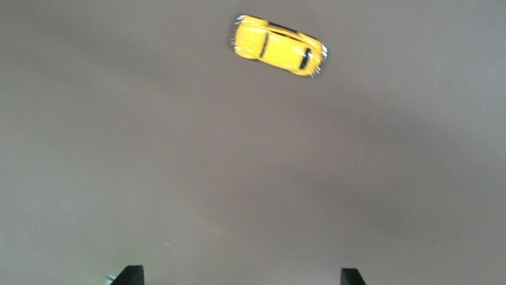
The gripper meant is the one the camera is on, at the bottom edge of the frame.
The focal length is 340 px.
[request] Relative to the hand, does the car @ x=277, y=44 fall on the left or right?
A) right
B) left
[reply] A
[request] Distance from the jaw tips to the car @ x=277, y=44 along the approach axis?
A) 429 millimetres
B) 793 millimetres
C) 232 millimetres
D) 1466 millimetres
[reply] C
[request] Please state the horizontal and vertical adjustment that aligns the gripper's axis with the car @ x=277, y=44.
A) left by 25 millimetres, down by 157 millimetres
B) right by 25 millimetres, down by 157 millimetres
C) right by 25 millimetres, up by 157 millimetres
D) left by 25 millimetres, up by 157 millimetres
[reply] C
